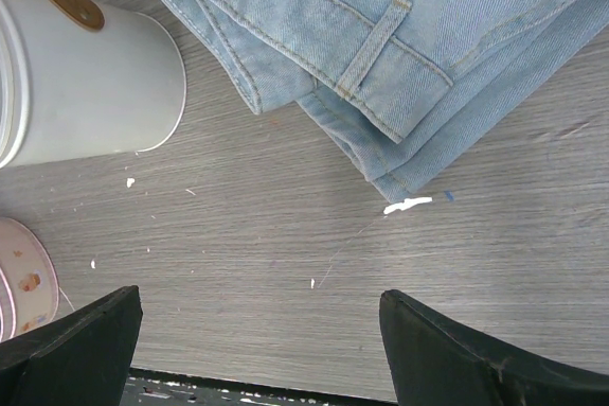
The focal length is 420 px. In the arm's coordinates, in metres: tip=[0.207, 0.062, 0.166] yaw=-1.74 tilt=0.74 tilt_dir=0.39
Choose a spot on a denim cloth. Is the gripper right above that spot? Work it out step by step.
Denim cloth: at (408, 72)
Spot straight below the gripper: (361, 218)
Offset right in the picture ≈ 0.029 m
Offset up in the picture ≈ 0.088 m
Picture right, in the arm's axes = (cos(yaw), sin(yaw)) = (cos(-1.74), sin(-1.74)) = (-0.168, -0.986)
Picture up, in the arm's axes = (-sin(yaw), cos(yaw)) = (0.986, -0.168)
Move = offset right × picture right + offset up × picture up = 0.029 × (-0.168, -0.986) + 0.088 × (0.986, -0.168) = (0.082, -0.043) m
New position = tip + move = (0.207, 0.062) + (0.082, -0.043) = (0.289, 0.019) m
Distance to move = √(0.082² + (-0.043)²) = 0.093 m
Lined up (within 0.02 m)? 0.093 ≥ 0.02, so no
